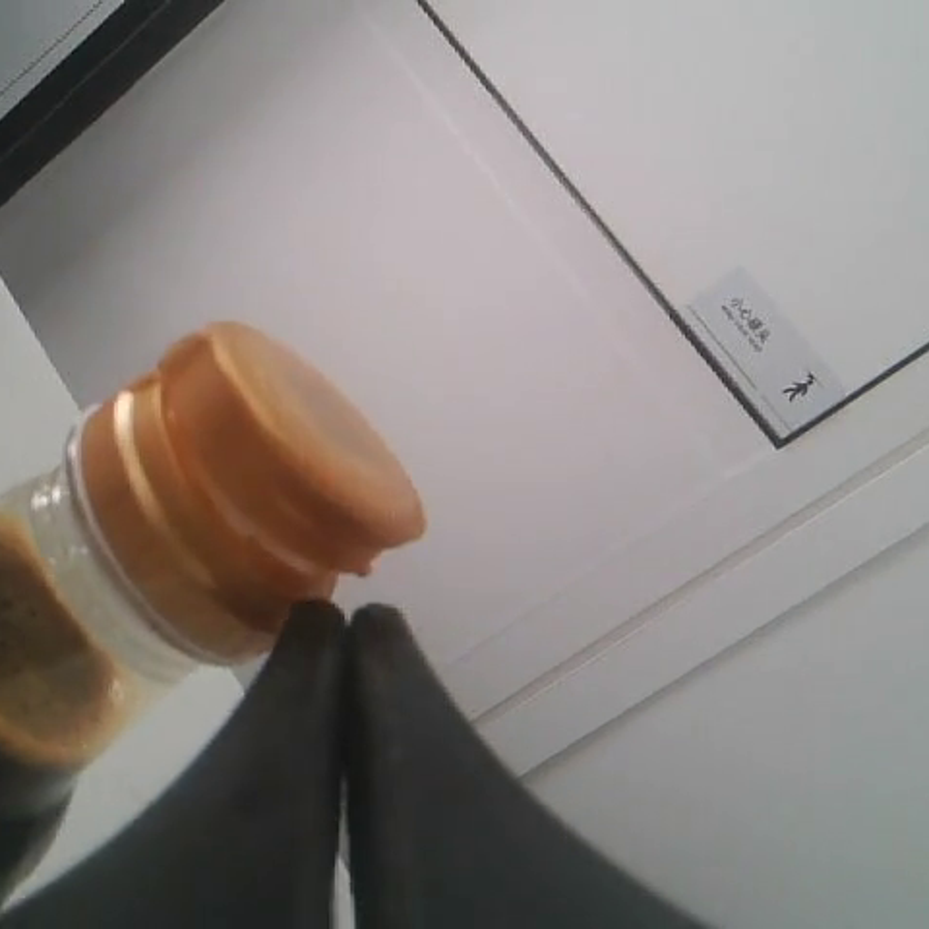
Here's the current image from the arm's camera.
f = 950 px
Operator: Find the gripper displacement, left-right and up-down in the camera view, that aligns it with the cap at pixel (x=240, y=484). Answer in centimetres. Answer in JSON. Positive means right and down.
Robot: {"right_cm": -1.3, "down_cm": -2.3}
Operator: Along the line the hand is pointing, how far ahead of the fingertips does the cap at pixel (x=240, y=484) lie? Answer in centimetres. Answer in JSON.
Robot: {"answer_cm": 0.9}
